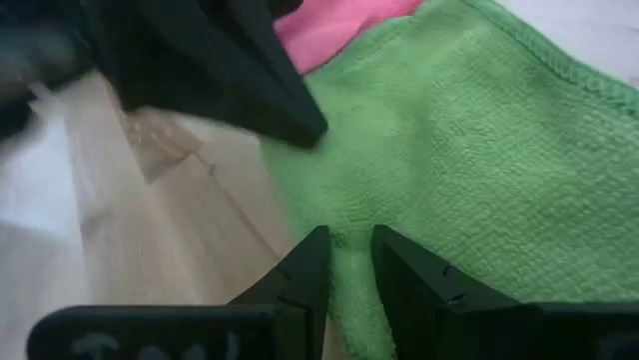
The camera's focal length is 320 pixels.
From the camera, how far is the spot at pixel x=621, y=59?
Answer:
Roughly 12.0 centimeters.
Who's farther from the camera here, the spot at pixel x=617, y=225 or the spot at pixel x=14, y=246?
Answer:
It's the spot at pixel x=14, y=246.
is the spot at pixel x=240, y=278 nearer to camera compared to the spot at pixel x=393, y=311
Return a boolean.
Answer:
False
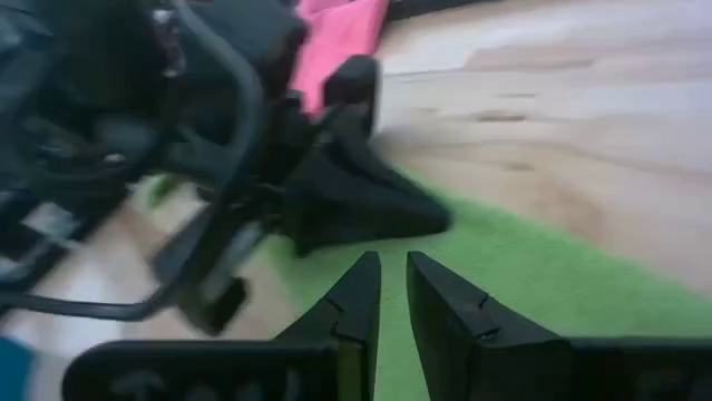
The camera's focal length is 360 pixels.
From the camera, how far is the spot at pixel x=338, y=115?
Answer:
Roughly 19.8 centimeters.
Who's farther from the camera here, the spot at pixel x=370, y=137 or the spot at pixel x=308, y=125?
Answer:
It's the spot at pixel x=370, y=137.
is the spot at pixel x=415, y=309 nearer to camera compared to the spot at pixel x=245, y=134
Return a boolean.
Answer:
True
